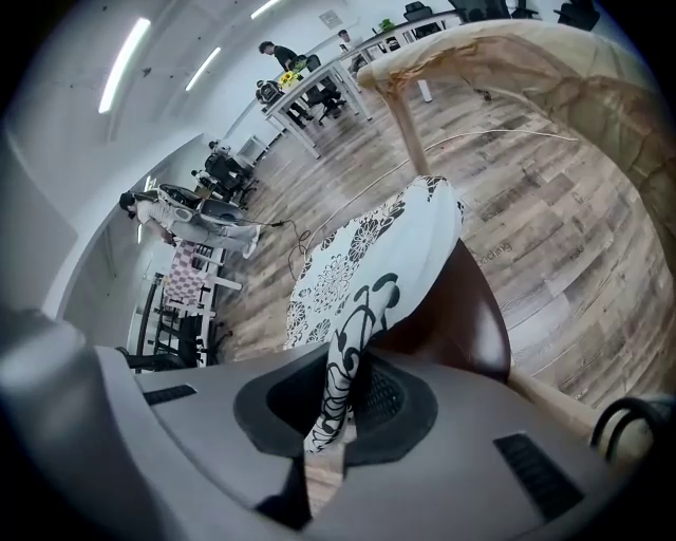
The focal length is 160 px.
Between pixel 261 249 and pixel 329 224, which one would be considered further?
pixel 261 249

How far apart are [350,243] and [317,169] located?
156.8 cm

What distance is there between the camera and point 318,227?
3.792 ft

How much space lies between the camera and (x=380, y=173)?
38.81 inches

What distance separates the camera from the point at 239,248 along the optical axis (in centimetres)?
165.6

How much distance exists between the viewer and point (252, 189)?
2.997 metres

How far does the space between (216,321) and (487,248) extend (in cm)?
272.8

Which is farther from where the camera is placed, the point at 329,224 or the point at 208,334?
the point at 208,334

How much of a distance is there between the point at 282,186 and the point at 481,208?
2146 mm

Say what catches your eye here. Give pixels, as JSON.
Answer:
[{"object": "patterned cushion", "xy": [371, 263]}]

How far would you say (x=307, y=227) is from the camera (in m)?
1.235

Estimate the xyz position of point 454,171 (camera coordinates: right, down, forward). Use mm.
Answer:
(616, -503, 677)

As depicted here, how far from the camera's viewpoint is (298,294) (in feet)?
1.252

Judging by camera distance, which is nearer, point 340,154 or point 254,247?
point 340,154

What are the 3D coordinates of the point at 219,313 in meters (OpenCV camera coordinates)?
(-1.634, 0.650, 1.832)

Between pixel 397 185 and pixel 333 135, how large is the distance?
1501 mm

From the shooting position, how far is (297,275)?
3.633ft

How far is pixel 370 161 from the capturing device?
1.100 meters
